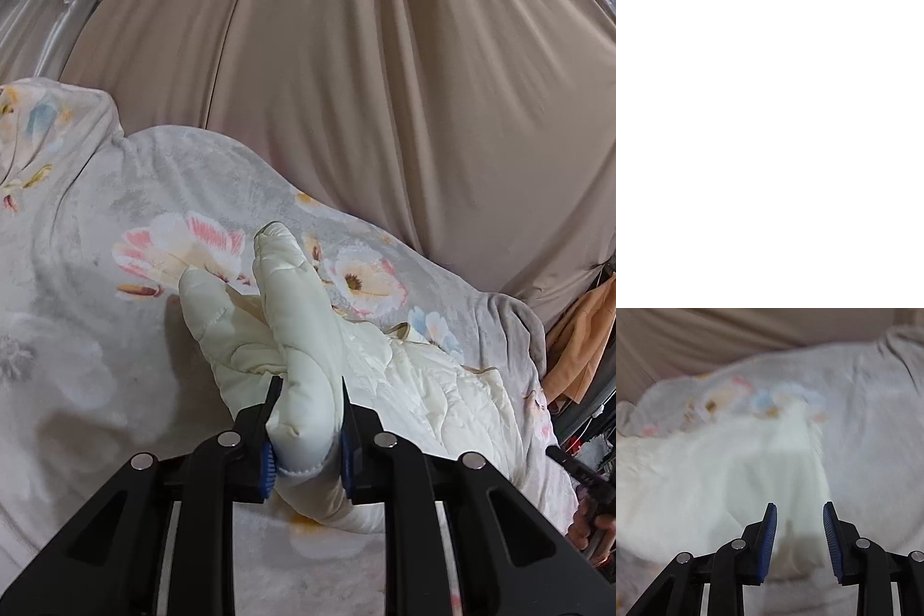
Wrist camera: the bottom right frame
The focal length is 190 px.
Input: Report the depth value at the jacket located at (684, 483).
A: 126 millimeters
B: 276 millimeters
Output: B
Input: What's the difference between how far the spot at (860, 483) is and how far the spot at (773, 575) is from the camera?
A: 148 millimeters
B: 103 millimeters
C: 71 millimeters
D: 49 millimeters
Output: D
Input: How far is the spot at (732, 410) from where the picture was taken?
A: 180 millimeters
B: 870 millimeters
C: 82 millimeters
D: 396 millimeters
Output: D
